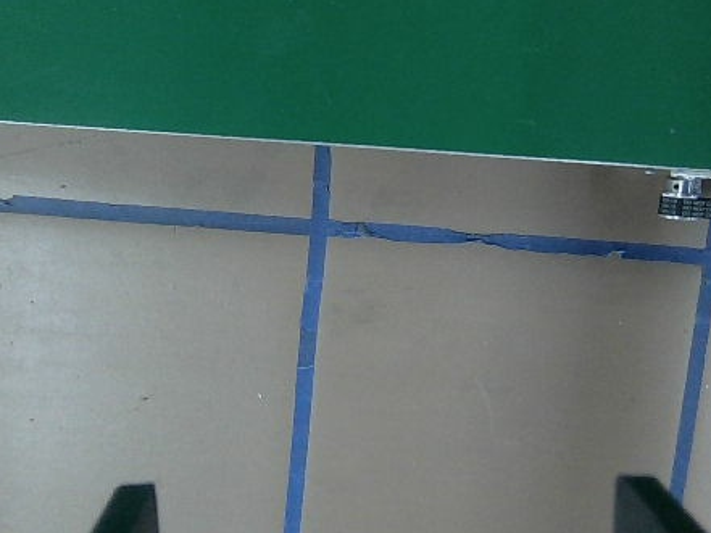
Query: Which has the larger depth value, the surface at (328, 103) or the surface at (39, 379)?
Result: The surface at (39, 379)
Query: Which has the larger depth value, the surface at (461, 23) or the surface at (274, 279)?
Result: The surface at (274, 279)
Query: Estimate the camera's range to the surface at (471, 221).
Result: About 44.6 centimeters
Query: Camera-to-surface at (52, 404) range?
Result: About 44.3 centimeters
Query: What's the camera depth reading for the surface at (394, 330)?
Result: About 45.4 centimeters
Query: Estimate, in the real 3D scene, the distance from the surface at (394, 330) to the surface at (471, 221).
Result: About 8.0 centimeters
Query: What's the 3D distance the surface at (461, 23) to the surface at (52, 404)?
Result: About 31.7 centimeters
